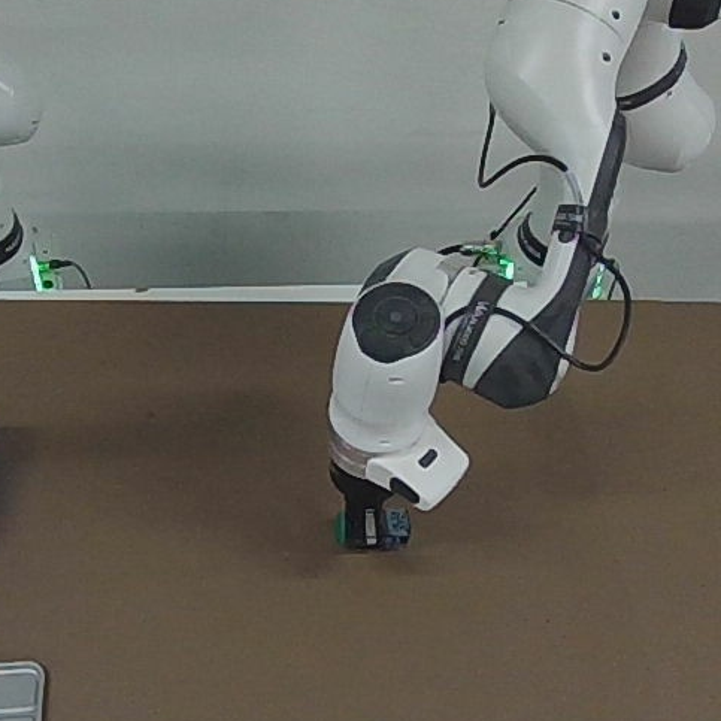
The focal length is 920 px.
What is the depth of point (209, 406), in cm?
113.8
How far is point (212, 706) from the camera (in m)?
0.91
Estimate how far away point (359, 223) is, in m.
1.93
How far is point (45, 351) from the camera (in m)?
1.19
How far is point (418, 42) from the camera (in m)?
1.61
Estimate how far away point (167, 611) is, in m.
0.97
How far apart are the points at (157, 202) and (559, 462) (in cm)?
109.3
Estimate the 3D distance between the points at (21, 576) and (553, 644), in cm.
56.9
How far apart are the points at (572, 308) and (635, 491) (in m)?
0.40
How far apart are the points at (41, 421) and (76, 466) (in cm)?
8.4
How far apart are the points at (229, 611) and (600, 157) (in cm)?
55.5
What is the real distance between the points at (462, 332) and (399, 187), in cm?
119.2
